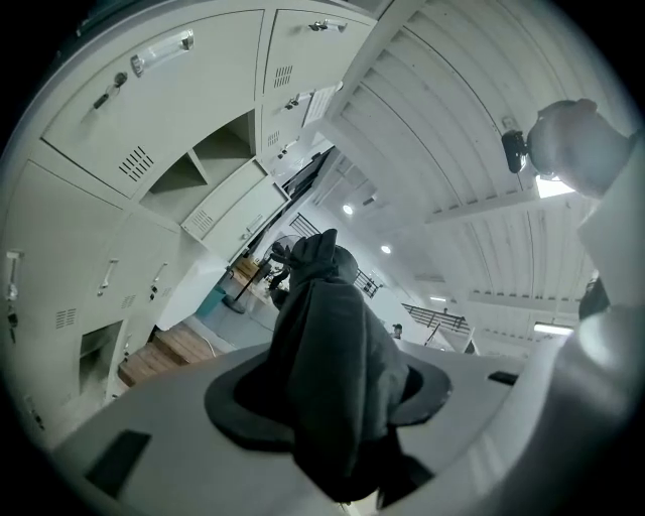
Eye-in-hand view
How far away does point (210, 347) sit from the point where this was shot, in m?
1.011 metres
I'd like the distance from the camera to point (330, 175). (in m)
5.246 metres
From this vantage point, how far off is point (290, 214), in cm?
580.9 centimetres
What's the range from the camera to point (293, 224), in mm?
6570 millimetres
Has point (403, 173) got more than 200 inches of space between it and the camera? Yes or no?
no
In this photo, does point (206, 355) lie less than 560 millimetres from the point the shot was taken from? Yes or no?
no
